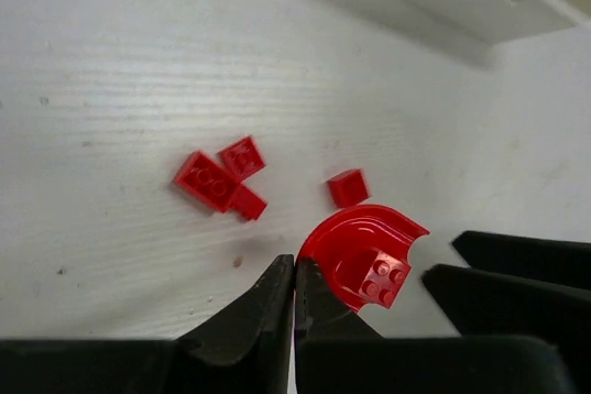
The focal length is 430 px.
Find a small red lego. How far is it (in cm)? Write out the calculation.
Pixel: (347, 187)
Edges: (331, 194), (364, 183)
Span in pixels = sqrt((364 - 331)^2 + (194 - 183)^2) = 35 px
True span: about 1.9 cm
Depth = focal length * true span / span in pixels = 430 * 1.9 / 35 = 23.3 cm
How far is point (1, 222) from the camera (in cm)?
14.9
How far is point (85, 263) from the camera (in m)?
0.164
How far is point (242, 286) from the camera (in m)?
0.200
